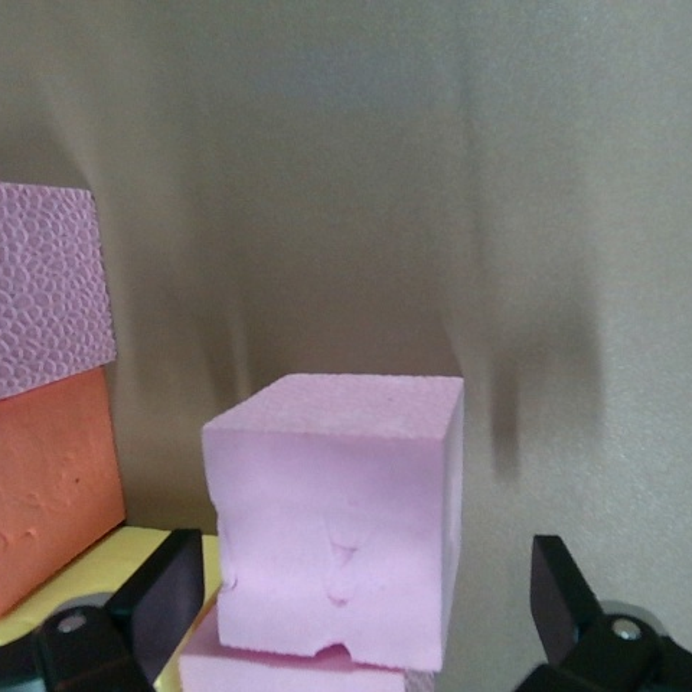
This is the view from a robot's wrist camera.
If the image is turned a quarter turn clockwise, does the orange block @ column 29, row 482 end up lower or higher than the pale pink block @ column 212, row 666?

Higher

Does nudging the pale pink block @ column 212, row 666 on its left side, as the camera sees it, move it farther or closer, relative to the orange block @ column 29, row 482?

Farther

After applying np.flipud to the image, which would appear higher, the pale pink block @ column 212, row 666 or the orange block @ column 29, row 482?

The pale pink block

